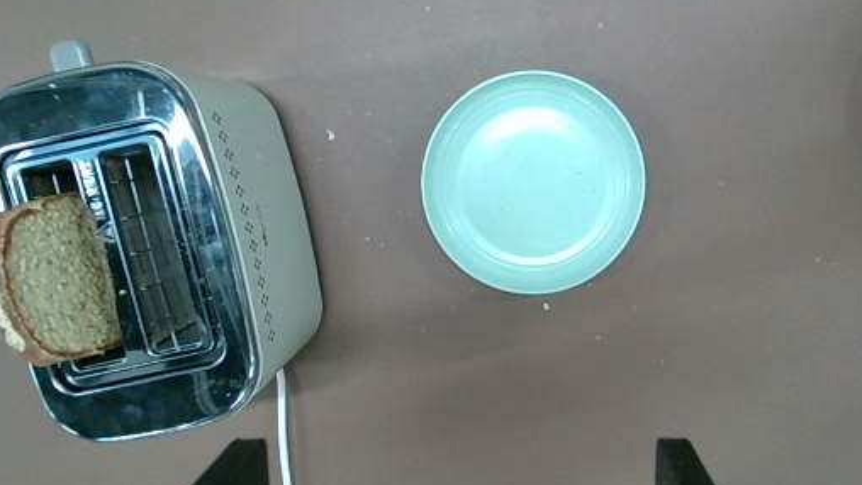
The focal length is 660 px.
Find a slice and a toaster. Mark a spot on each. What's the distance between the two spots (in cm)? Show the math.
Slice: pixel (43, 265), depth: about 40.4 cm
Toaster: pixel (179, 161), depth: about 42.1 cm
Gap in the image plane: about 10.0 cm
Depth gap = 42.1 - 40.4 = 1.7 cm
Total distance = sqrt(gap in the image plane^2 + depth gap^2) = sqrt(10.0^2 + 1.7^2) = 10.1 cm
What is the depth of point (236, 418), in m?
0.62
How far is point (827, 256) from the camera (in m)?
0.62
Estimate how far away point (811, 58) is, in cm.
59.9
